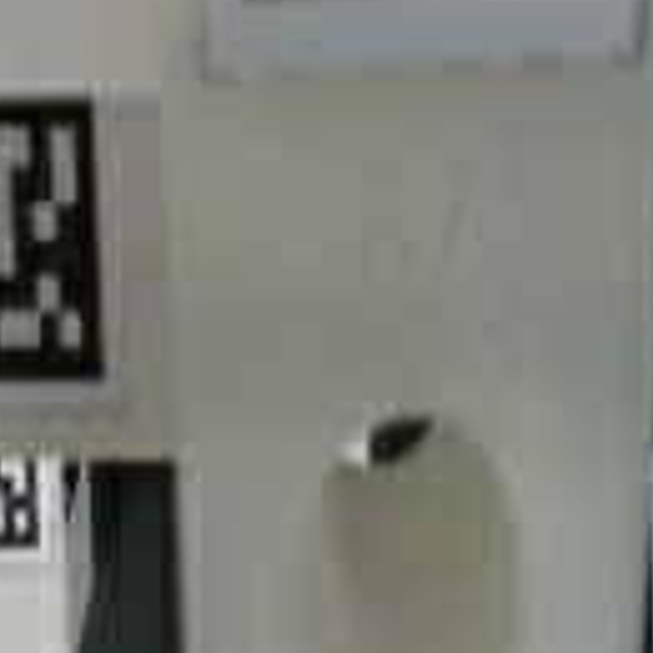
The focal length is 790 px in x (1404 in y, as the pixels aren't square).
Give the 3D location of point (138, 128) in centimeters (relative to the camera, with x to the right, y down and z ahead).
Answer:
(-2.1, -1.2, 8.8)

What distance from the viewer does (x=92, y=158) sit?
0.088 m

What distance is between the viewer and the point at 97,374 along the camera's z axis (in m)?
0.092

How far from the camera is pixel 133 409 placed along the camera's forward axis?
9.3cm

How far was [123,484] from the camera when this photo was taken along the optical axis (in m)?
0.206

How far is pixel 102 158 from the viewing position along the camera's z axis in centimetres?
8.8

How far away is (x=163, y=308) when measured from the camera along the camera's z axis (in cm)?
9.2

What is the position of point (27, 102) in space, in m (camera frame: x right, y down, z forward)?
(-0.032, -0.014, 0.087)

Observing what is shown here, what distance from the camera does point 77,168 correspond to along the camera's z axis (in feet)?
0.289

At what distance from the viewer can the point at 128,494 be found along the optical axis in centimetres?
20.7

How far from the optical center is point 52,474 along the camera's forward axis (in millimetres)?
171
